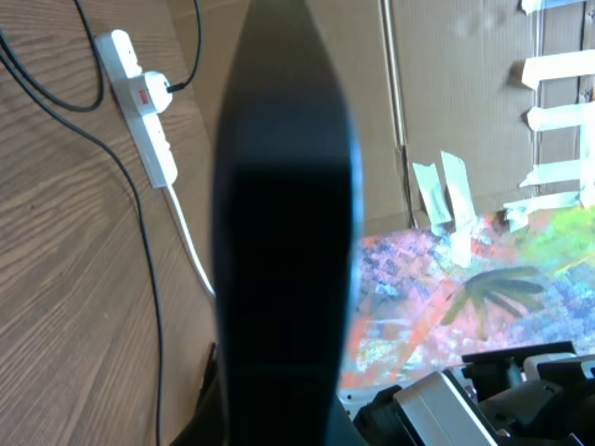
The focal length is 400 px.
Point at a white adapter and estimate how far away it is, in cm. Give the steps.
Location: (144, 97)
Edge pixels: (118, 29), (175, 176)
Span in pixels = sqrt((175 - 118)^2 + (176 - 29)^2) = 158 px
Real span: about 20.2 cm
Depth = focal length * real span / span in pixels = 400 * 20.2 / 158 = 51.1 cm
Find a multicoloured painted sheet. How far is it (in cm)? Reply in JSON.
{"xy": [568, 279], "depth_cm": 111.1}
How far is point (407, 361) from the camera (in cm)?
124.2
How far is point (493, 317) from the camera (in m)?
1.172
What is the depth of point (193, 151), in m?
0.810
